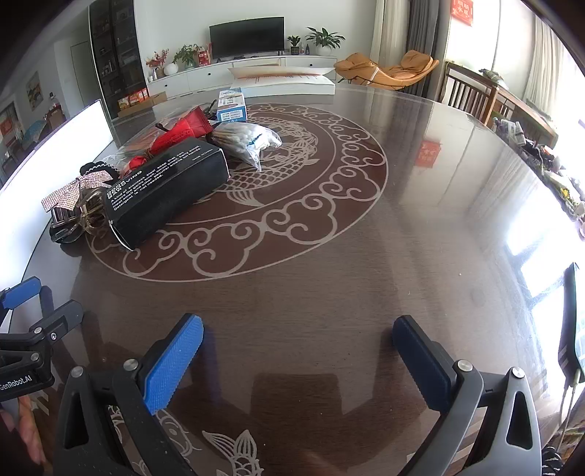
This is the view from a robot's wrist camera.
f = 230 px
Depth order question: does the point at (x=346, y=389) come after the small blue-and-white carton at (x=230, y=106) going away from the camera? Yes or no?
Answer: No.
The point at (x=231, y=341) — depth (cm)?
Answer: The camera is 11.2 cm from the point at (x=231, y=341).
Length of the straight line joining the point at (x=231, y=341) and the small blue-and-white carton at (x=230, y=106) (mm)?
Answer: 298 mm
